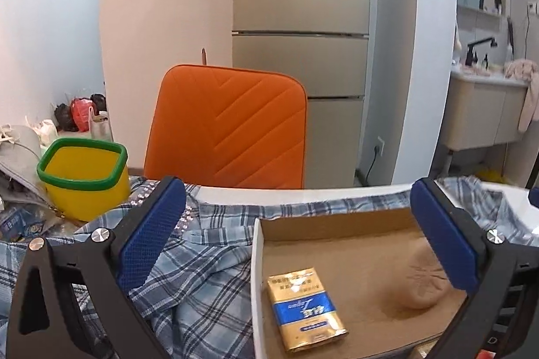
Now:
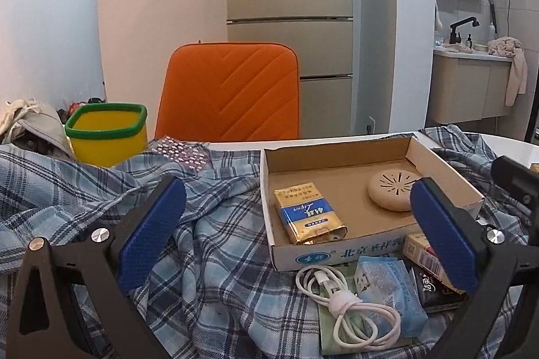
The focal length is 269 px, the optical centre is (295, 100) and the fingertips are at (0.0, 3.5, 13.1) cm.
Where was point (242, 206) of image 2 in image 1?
[230, 286]
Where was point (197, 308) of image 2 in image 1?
out of view
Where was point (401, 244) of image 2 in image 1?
[407, 352]
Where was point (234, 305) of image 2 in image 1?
out of view
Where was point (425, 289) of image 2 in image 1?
out of view
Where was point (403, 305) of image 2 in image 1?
out of view
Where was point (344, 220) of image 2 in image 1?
[346, 322]
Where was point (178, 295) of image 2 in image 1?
out of view
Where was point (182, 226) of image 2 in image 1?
[160, 315]
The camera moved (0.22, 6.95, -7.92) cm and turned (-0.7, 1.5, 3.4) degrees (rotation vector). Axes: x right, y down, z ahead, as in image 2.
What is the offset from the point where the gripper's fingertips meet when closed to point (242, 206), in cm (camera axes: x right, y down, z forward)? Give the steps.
Match in image 1: (230, 286)
Lens distortion: too large to triangulate
Depth by eye ≈ 30.9 cm
Right of the camera ≈ -6.5 cm
Down from the camera ≈ 13.0 cm
Offset = (right, down, depth) - fingertips = (-6.5, 13.0, 30.9) - (0.0, 3.5, 13.1) = (-6.5, 9.5, 17.8) cm
If I closed now, would that point be between the fingertips? no
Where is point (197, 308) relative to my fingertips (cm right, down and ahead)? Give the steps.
Match in image 1: out of view, so can't triangulate
Depth by eye ≈ 15.7 cm
Right of the camera ≈ -7.9 cm
Down from the camera ≈ 16.7 cm
Offset = (right, down, depth) - fingertips = (-7.9, 16.7, 15.7) - (0.0, 3.5, 13.1) = (-7.9, 13.2, 2.6) cm
If I closed now, would that point be between the fingertips? no
